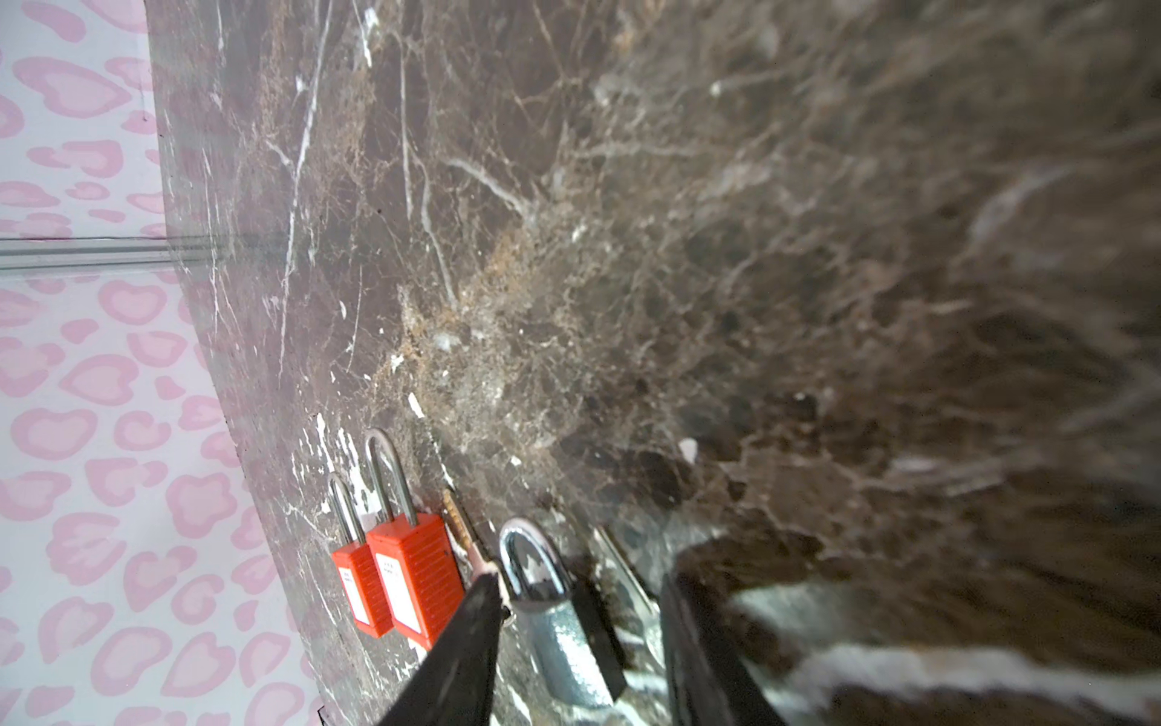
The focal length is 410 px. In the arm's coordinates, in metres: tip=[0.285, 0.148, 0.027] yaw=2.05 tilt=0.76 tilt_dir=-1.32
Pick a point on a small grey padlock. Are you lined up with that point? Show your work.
Small grey padlock: pixel (559, 634)
Spot straight below the gripper: (619, 553)
Offset right in the image: about -0.011 m
Offset up in the image: about -0.025 m
Image right, in the arm's axes = (cos(yaw), sin(yaw)) = (cos(2.05), sin(2.05)) = (-0.461, 0.887)
Image up, in the arm's axes = (-sin(yaw), cos(yaw)) = (-0.887, -0.461)
Move = offset right * image right + offset up * image up = -0.011 * (-0.461, 0.887) + (-0.025) * (-0.887, -0.461) = (0.027, 0.002) m
Target = tip + move = (0.285, 0.148) + (0.027, 0.002) = (0.312, 0.150) m
Length of the move = sqrt(0.027^2 + 0.002^2) = 0.027 m
Lined up (within 0.02 m)? 0.027 >= 0.02, so no
